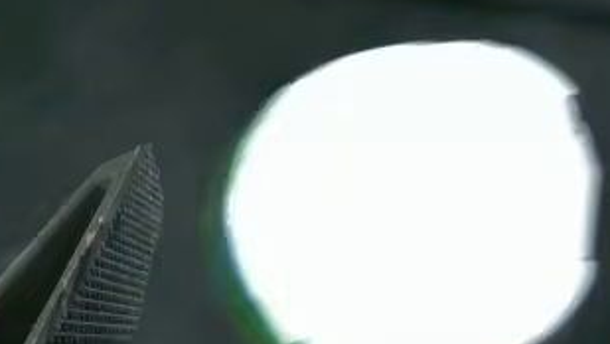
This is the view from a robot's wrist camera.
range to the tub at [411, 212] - 7 in
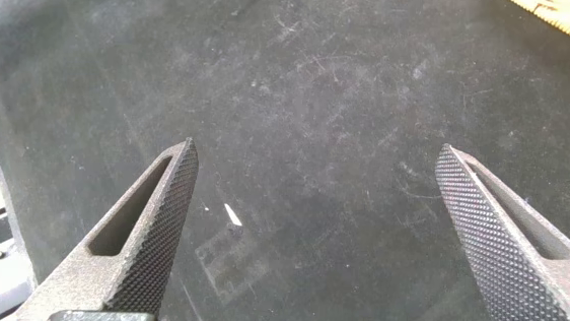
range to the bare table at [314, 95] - 11 in
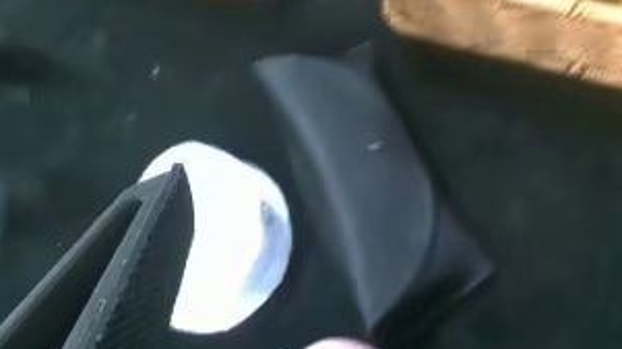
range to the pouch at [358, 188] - 14 in
